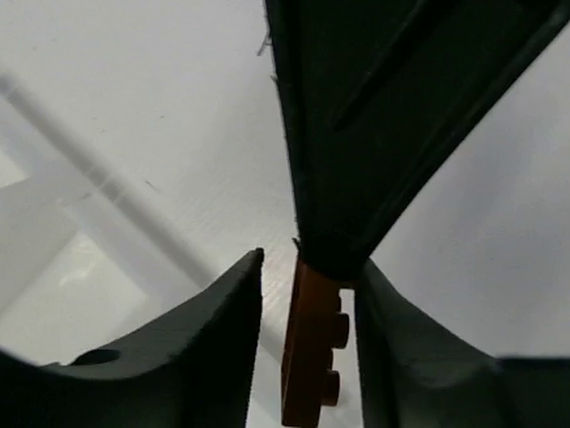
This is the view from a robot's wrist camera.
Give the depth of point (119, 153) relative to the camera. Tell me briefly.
Close to 38.4 centimetres.
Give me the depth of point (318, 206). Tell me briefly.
That's 11.4 centimetres.
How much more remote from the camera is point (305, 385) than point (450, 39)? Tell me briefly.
Depth difference is 2.6 centimetres.
